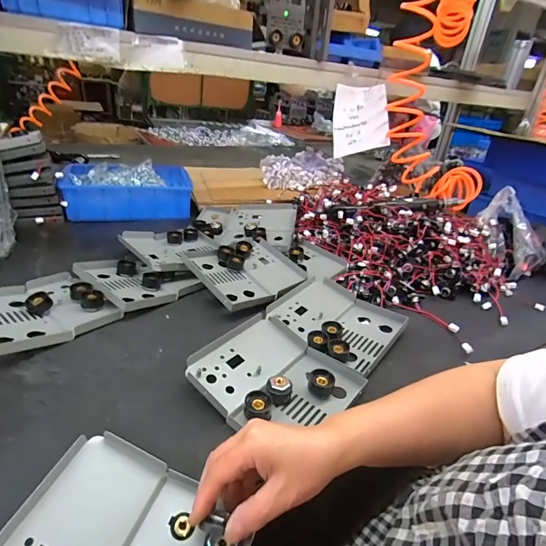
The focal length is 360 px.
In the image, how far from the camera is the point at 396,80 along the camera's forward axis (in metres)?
0.896

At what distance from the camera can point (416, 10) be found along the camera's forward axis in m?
0.843

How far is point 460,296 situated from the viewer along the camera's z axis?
68.3 cm

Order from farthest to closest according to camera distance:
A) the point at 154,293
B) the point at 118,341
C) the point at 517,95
the point at 517,95, the point at 154,293, the point at 118,341

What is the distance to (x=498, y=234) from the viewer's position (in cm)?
82.8

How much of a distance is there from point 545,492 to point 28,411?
432mm

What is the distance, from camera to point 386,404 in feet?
1.059

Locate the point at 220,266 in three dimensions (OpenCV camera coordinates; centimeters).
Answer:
(-9.2, -1.1, 63.2)

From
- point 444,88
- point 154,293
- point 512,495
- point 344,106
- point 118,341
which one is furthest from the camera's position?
point 444,88

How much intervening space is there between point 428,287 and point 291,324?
0.314 metres

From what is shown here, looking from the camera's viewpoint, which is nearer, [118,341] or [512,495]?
[512,495]

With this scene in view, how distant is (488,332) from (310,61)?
2.468 feet

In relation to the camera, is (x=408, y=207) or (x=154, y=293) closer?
(x=154, y=293)

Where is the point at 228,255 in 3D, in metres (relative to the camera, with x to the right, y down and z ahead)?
(-0.080, -0.031, 0.639)

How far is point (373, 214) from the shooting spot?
0.792 meters

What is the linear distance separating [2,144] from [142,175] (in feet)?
0.927

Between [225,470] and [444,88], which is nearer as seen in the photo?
[225,470]

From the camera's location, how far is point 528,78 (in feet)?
6.618

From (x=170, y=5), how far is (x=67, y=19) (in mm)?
196

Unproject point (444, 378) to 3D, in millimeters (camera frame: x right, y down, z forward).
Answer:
(164, 101, 343)

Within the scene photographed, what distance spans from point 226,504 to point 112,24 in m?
0.831

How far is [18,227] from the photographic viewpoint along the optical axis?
29.97 inches

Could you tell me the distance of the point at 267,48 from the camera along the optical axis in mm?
859
